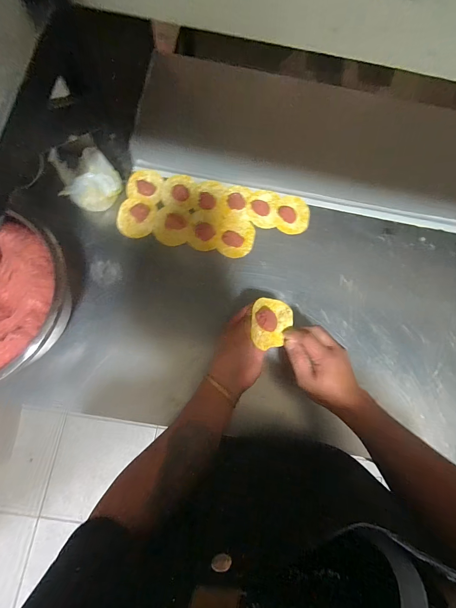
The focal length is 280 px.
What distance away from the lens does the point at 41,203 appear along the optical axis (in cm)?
58.5

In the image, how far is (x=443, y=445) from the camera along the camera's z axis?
52.9cm

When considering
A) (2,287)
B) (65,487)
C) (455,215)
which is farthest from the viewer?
(65,487)

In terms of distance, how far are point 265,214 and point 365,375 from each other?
1.232 feet

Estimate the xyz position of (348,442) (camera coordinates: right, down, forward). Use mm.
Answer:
(213, 244, 497)

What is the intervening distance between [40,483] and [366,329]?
4.510 ft

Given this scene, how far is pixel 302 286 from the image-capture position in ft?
1.879

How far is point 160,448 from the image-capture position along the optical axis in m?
0.371

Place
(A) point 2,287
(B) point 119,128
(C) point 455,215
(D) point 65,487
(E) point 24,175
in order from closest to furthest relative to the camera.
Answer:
(A) point 2,287 → (E) point 24,175 → (B) point 119,128 → (C) point 455,215 → (D) point 65,487

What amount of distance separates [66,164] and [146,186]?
0.144 metres

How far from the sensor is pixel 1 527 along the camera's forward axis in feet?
3.593

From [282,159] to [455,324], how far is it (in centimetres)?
59.0

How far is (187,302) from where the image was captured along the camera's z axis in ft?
1.825

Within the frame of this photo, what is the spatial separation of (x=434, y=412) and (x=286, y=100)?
2.588 ft

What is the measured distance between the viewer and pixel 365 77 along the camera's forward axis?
64.4cm

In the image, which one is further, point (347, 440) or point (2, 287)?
point (347, 440)

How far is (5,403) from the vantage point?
1065 millimetres

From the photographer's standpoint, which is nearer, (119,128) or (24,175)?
(24,175)

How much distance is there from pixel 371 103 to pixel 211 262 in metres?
0.548

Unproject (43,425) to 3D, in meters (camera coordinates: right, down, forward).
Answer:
(-0.747, 0.491, 1.143)

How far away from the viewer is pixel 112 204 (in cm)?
56.7

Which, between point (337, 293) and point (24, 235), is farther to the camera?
point (337, 293)

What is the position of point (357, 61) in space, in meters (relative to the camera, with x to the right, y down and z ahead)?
(0.289, -0.542, 0.632)
